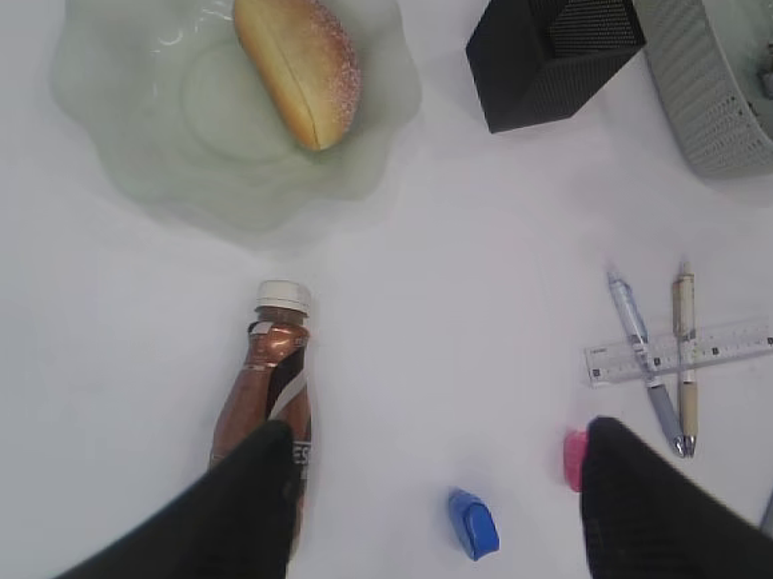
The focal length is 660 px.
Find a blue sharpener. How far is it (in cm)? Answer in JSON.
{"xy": [473, 520], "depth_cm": 41.0}
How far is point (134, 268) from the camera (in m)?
0.427
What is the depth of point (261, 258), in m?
0.445
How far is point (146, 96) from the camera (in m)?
0.438
